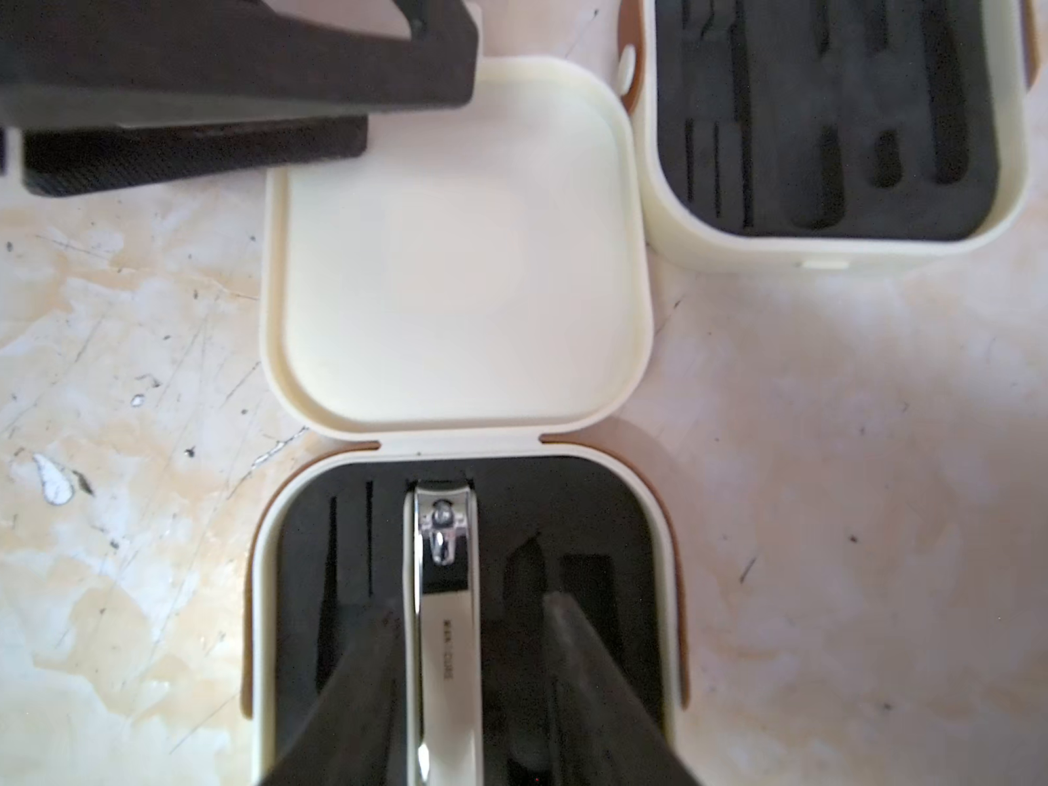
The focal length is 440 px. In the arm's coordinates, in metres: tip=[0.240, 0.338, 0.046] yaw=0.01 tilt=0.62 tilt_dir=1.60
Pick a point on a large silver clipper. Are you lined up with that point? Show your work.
Large silver clipper: pixel (446, 654)
Where the gripper would land if it went straight down: (469, 610)
Offset right in the picture ≈ -0.006 m
Offset up in the picture ≈ -0.010 m
Picture right, in the arm's axes = (cos(yaw), sin(yaw)) = (cos(0.01), sin(0.01)) = (1.000, 0.010)
Picture up, in the arm's axes = (-sin(yaw), cos(yaw)) = (-0.010, 1.000)
Move = offset right × picture right + offset up × picture up = -0.006 × (1.000, 0.010) + (-0.010) × (-0.010, 1.000) = (-0.006, -0.010) m
New position = tip + move = (0.240, 0.338) + (-0.006, -0.010) = (0.234, 0.328) m
Distance to move = √((-0.006)² + (-0.010)²) = 0.012 m
Lined up (within 0.02 m)? 0.012 < 0.02, so yes
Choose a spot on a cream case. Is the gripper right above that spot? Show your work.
Cream case: pixel (670, 578)
Where the gripper would land if it went straight down: (469, 610)
Offset right in the picture ≈ 0.054 m
Offset up in the picture ≈ 0.007 m
Picture right, in the arm's axes = (cos(yaw), sin(yaw)) = (cos(0.01), sin(0.01)) = (1.000, 0.010)
Picture up, in the arm's axes = (-sin(yaw), cos(yaw)) = (-0.010, 1.000)
Move = offset right × picture right + offset up × picture up = 0.054 × (1.000, 0.010) + 0.007 × (-0.010, 1.000) = (0.054, 0.008) m
New position = tip + move = (0.240, 0.338) + (0.054, 0.008) = (0.294, 0.346) m
Distance to move = √(0.054² + 0.008²) = 0.055 m
Lined up (within 0.02 m)? 0.055 ≥ 0.02, so no
